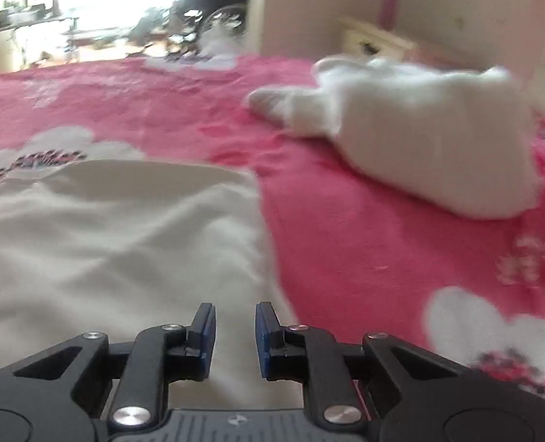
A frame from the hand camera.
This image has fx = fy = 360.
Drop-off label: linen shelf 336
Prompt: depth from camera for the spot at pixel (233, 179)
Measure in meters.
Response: 0.298 meters.

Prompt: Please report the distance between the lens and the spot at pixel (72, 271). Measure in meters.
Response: 0.210 meters.

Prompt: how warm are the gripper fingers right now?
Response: Can't tell from a photo.

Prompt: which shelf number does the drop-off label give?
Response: It's linen shelf 336.

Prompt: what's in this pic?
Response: A cream cloth and a bunched-up white fabric item lie on a pink cover with white flowers, with some blurry furniture behind.

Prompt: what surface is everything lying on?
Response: It looks like a bed with a pink flowered cover.

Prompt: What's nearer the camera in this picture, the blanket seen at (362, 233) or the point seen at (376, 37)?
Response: The blanket.

